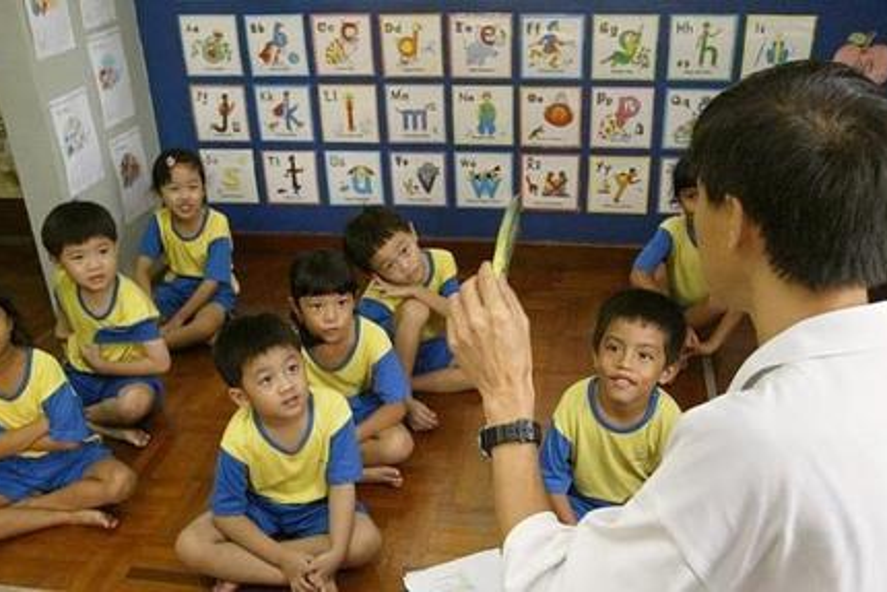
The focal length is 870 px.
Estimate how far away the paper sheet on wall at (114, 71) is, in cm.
309.4
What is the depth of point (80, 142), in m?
2.889
